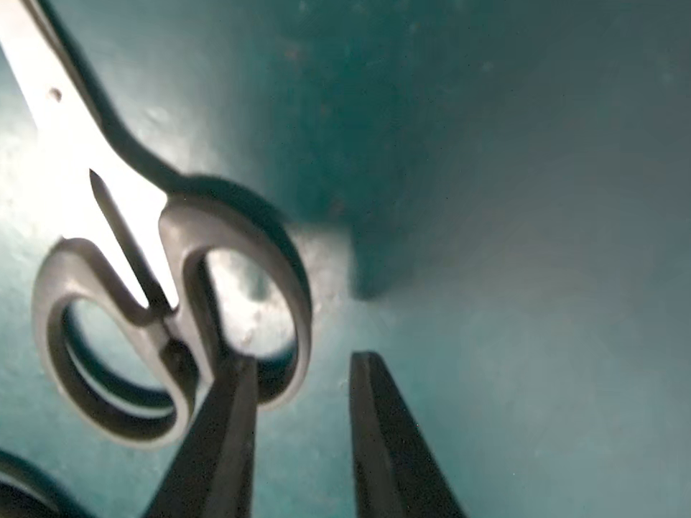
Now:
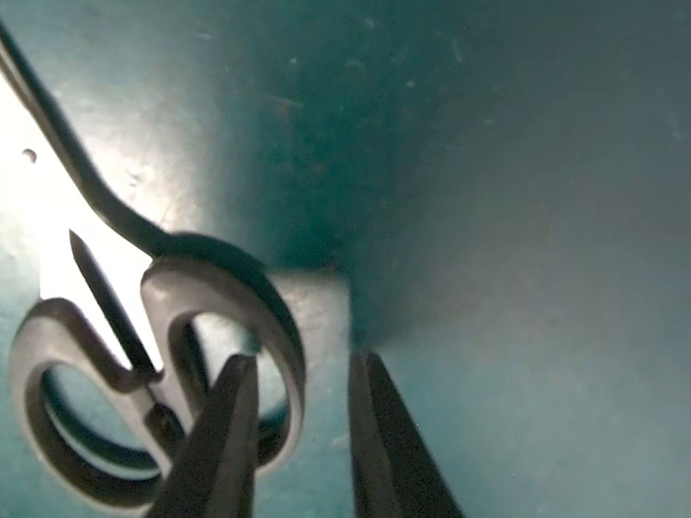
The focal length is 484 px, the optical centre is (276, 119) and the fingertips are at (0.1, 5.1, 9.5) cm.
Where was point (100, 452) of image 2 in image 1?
[117, 391]
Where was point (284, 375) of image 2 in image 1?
[293, 315]
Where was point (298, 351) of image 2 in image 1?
[306, 292]
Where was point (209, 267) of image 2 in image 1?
[221, 206]
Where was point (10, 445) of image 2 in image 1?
[31, 383]
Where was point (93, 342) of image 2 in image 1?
[112, 278]
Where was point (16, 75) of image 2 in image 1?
[43, 18]
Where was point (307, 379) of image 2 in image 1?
[313, 321]
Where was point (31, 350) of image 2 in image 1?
[54, 284]
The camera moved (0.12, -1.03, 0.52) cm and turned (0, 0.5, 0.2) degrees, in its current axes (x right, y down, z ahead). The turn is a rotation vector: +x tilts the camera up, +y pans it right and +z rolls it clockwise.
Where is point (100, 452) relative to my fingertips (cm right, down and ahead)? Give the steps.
Match in image 1: (117, 391)
Lens distortion: small
With the camera's turn undone = (117, 391) rotated by (0, -0.5, -0.2) degrees = (113, 392)
Parallax in y = 392 - 452 = -60 px
Pixels from centre = 392 - 119 = 273 px
Depth = (focal length × move down - pixels from centre × move ahead) / parallax = (484 × (-1.03) - 273 × 0.52) / (-60) = (-498.52 - 141.96) / (-60) = -640.48 / (-60) = 10.7 cm
Right of the camera ≈ -3.9 cm
Down from the camera ≈ 6.9 cm
From the fingertips = (right, down, depth) - fingertips = (-3.9, 6.9, 10.7) - (0.1, 5.1, 9.5) = (-4.0, 1.8, 1.2) cm
Would closing now pinch that exact spot? no
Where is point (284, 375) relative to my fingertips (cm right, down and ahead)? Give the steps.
Match in image 1: (293, 315)
Lens distortion: small
With the camera's turn undone = (293, 315) rotated by (0, -0.5, -0.2) degrees = (289, 315)
Parallax in y = 315 - 375 = -60 px
Pixels from centre = 315 - 119 = 196 px
Depth = (focal length × move down - pixels from centre × move ahead) / parallax = (484 × (-1.03) - 196 × 0.52) / (-60) = (-498.52 - 101.92) / (-60) = -600.44 / (-60) = 10.0 cm
Right of the camera ≈ 0.2 cm
Down from the camera ≈ 4.9 cm
From the fingertips = (right, down, depth) - fingertips = (0.2, 4.9, 10.0) - (0.1, 5.1, 9.5) = (0.1, -0.2, 0.5) cm
Would closing now pinch that exact spot? yes
